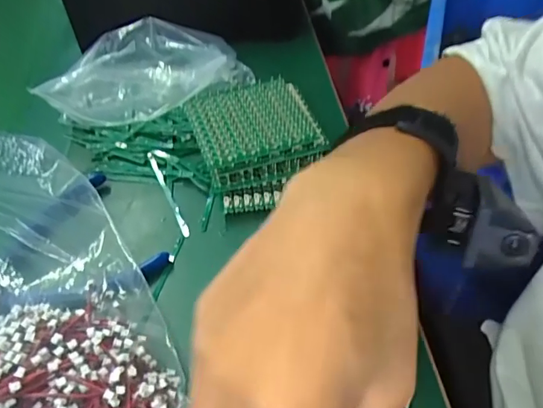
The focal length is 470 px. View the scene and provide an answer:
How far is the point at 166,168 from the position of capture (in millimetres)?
383

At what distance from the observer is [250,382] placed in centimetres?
14.3

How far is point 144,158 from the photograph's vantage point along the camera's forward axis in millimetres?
387

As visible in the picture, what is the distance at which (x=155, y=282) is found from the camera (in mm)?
322

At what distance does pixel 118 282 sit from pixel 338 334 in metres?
0.198

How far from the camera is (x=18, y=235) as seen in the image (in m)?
0.261

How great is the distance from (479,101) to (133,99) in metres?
0.283

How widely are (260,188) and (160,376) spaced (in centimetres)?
15.4

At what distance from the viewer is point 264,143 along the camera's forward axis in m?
0.351

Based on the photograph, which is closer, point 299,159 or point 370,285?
point 370,285

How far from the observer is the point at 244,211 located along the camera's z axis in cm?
34.7

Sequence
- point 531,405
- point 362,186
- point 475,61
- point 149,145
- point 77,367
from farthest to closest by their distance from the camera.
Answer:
point 149,145
point 531,405
point 475,61
point 77,367
point 362,186

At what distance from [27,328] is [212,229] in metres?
0.139

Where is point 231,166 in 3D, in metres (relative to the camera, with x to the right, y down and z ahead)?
(-0.029, -0.027, 0.341)

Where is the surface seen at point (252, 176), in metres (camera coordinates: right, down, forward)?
(-0.015, -0.021, 0.350)

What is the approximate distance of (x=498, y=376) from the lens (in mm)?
377

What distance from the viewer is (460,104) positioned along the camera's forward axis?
0.309 metres

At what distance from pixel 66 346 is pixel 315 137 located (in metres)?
0.219

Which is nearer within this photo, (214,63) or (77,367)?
(77,367)

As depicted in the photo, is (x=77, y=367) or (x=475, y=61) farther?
(x=475, y=61)

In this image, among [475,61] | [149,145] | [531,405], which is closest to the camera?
[475,61]

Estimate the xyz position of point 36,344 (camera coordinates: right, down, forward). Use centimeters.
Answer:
(-12.3, 7.3, 24.3)
